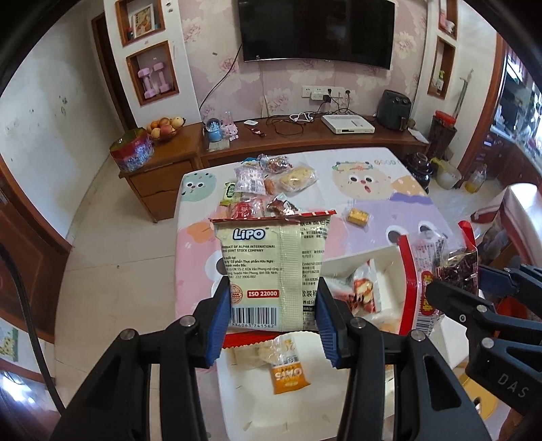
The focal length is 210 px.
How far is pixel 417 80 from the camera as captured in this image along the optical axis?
1.098m

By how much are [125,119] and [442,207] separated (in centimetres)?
373.5

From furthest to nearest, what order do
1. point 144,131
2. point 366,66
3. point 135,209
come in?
point 135,209 > point 366,66 > point 144,131

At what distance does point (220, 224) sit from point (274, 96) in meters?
1.469

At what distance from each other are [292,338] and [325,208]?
0.283m

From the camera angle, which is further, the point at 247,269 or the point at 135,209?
the point at 135,209

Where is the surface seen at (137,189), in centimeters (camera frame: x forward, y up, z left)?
(104.7, 24.4, 79.3)

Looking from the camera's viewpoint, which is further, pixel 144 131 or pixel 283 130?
pixel 283 130

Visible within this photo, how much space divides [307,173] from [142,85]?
1279mm

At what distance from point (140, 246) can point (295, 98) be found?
4.898 ft

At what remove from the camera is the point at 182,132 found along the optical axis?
1112 mm

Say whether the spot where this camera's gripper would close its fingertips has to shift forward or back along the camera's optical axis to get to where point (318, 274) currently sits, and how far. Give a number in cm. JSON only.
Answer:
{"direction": "back", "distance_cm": 2.7}

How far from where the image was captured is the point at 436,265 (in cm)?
10.1

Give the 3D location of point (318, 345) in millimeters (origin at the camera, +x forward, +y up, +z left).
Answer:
(285, -181, -76)

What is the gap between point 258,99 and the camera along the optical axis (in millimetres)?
1252

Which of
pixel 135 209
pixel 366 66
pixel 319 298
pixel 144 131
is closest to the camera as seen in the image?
pixel 319 298

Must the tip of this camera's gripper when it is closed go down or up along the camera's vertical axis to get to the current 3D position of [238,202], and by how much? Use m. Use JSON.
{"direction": "up", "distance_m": 0.096}

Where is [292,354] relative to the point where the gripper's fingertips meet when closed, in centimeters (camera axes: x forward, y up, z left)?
(13.4, -14.7, -3.4)

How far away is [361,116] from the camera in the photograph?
4.580 feet

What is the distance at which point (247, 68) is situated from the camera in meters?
1.047

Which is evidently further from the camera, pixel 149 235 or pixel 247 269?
pixel 149 235

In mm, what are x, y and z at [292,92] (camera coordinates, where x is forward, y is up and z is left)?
(1237, 967, -158)

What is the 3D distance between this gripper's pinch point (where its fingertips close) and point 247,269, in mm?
30

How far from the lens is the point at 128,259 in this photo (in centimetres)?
115.2

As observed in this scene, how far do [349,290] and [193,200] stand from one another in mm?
400

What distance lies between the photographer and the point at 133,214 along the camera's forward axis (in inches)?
54.50

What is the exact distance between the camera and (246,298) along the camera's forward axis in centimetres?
10.5
